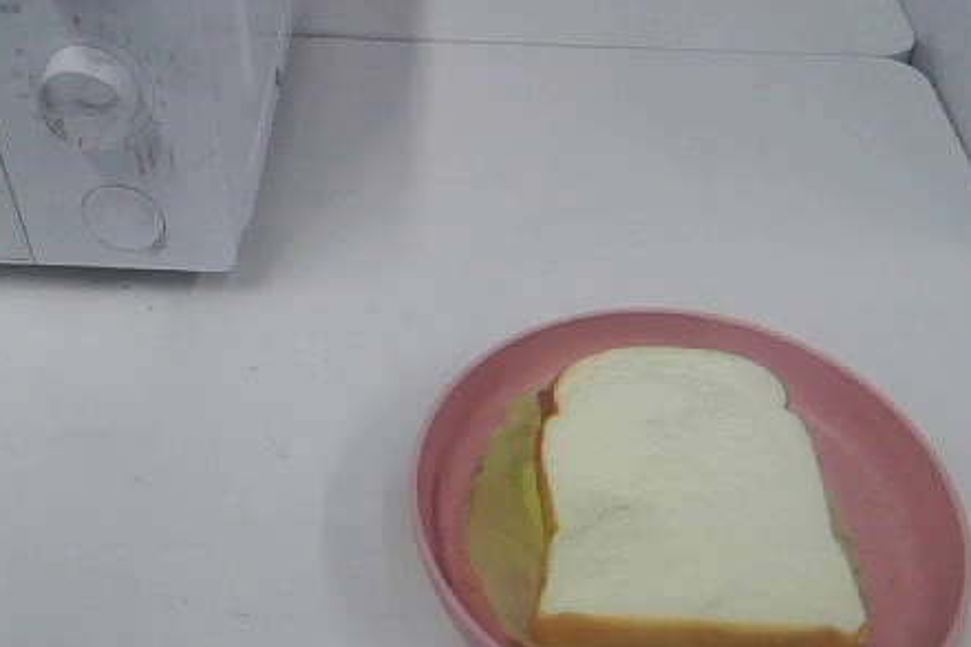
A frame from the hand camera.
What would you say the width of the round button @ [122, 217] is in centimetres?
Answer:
3.5 cm.
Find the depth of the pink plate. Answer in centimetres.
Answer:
44.8 cm.
